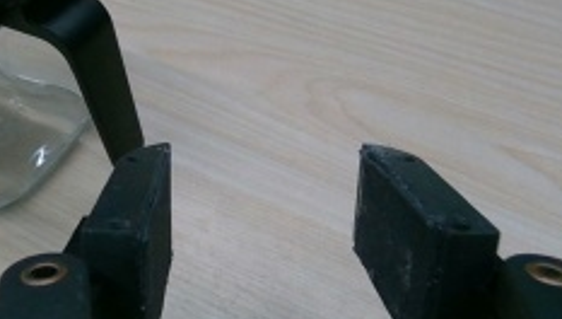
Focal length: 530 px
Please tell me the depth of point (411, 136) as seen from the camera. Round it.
Depth: 0.22 m.
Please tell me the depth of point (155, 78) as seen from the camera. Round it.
Depth: 0.23 m.
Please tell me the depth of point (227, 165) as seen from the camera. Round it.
Depth: 0.20 m.
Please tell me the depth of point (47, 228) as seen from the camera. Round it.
Depth: 0.17 m.
